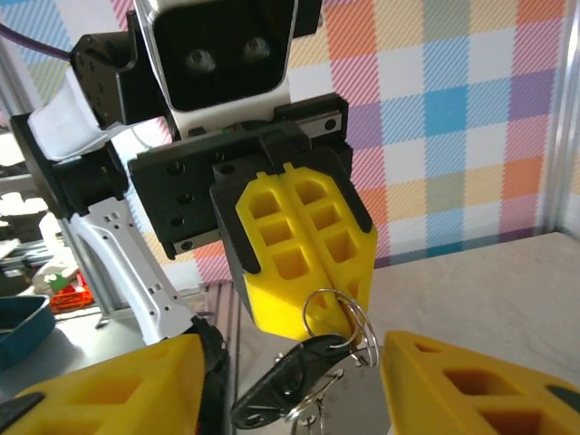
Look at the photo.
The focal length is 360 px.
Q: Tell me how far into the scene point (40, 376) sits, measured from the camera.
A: 64.3 centimetres
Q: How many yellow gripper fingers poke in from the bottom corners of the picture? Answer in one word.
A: Two
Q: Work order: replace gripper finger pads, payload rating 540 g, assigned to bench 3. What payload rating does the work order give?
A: 540 g
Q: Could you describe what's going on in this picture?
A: A black and white robot arm with a yellow gripper faces the camera, with metal rings and a shiny black item at its tip. More yellow gripper parts poke in from the bottom of the view. Behind them are a pale tabletop and a colourful checked backdrop, with some clutter off to the left.
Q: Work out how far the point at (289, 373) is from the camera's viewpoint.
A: 10.2 centimetres
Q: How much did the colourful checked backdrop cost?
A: I can't tell its price from the photo.
